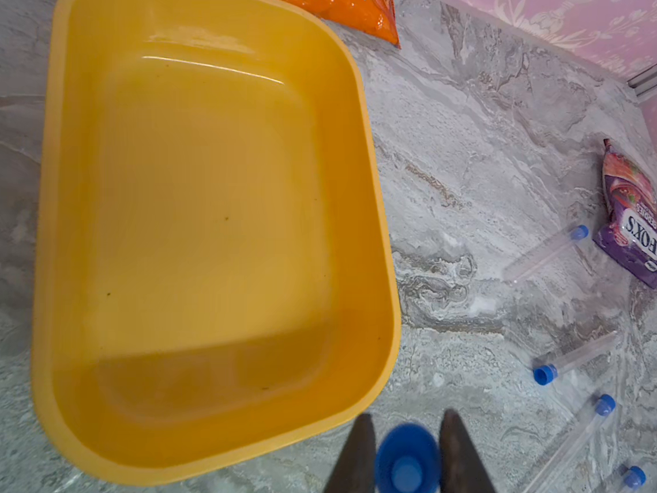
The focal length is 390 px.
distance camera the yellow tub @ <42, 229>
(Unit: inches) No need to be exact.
7 in
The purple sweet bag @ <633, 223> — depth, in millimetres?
437 mm
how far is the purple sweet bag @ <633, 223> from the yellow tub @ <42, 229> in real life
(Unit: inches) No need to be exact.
22 in
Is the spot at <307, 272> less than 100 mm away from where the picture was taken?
no
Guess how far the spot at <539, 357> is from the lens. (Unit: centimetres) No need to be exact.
36 cm
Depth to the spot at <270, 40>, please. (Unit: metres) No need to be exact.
0.28 m
